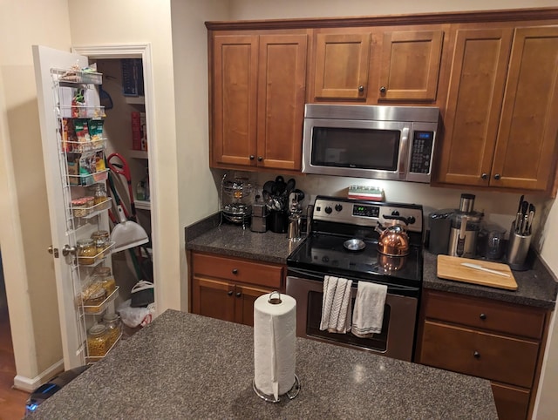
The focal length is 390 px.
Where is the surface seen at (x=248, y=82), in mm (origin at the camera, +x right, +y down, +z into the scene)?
(-207, -855, 2617)

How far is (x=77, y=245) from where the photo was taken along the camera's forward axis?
2.34 metres

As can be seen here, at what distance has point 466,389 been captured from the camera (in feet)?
4.00

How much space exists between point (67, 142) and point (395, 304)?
79.1 inches

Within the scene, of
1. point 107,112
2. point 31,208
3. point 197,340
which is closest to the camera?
point 197,340

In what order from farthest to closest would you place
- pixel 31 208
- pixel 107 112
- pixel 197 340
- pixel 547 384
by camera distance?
1. pixel 107 112
2. pixel 31 208
3. pixel 547 384
4. pixel 197 340

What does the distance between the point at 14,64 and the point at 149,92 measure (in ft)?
2.38

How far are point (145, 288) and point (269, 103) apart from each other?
1.81 metres

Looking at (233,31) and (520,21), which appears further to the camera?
(233,31)

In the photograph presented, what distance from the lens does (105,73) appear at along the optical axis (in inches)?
123

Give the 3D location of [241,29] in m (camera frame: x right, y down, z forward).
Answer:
(-0.24, -1.18, 2.55)

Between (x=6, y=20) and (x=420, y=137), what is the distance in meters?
2.39

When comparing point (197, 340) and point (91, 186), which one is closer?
point (197, 340)

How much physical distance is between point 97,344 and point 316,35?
240 cm

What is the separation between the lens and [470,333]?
2117 millimetres

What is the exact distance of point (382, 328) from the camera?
87.3 inches

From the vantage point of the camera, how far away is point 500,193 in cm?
252

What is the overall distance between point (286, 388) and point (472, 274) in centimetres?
147

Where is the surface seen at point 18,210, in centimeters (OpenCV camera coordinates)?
(-155, 0, 232)

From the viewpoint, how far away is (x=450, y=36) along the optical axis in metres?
2.20

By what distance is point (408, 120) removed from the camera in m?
2.27

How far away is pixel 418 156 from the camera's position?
229cm
